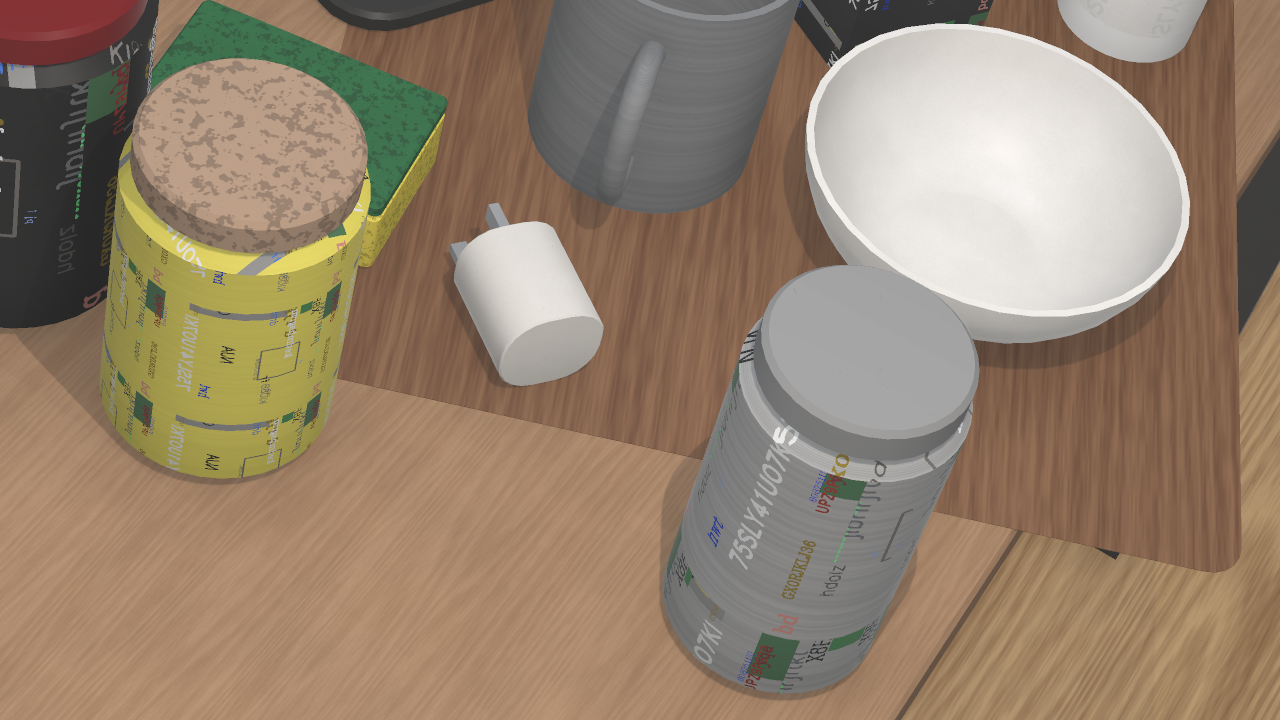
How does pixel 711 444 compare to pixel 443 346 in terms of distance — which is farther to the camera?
pixel 443 346

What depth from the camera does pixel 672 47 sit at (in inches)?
42.59

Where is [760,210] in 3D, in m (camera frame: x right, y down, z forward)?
(0.047, -0.059, 1.163)

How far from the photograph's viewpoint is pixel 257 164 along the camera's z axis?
37.19 inches

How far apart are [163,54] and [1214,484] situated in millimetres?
437

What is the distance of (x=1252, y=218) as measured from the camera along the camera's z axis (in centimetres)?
188.7

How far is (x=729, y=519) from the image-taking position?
962 millimetres

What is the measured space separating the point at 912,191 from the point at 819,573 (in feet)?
0.871

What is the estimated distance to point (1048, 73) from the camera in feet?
3.880

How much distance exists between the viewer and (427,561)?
102.5cm

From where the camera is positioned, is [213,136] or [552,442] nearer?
[213,136]

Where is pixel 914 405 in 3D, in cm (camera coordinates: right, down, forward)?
(8.5, 1.4, 91.7)

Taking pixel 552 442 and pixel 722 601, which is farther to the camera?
pixel 552 442

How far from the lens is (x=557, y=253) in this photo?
1.079 m

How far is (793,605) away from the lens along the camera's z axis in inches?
38.27

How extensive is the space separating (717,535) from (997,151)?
288 mm

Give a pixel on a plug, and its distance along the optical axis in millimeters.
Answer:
(526,300), 1060 millimeters

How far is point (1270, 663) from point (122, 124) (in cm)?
131.5
